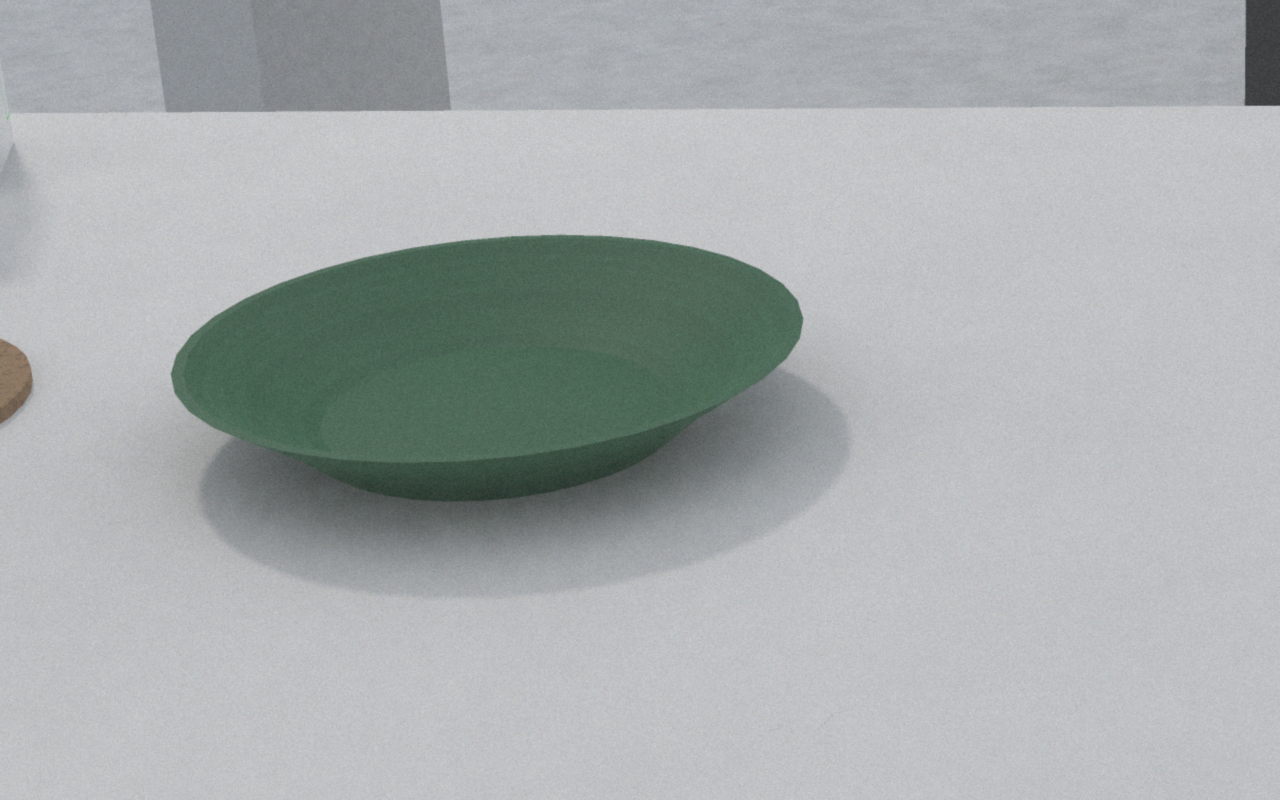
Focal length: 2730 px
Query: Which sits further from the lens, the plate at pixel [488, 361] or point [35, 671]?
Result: plate at pixel [488, 361]
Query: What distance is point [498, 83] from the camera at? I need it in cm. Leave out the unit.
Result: 433.4
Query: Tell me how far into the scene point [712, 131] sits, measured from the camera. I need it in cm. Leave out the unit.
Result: 90.6
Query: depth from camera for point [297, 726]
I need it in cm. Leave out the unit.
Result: 54.1
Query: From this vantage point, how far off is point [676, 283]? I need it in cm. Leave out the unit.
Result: 71.6
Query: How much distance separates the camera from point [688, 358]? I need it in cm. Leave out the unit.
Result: 69.1
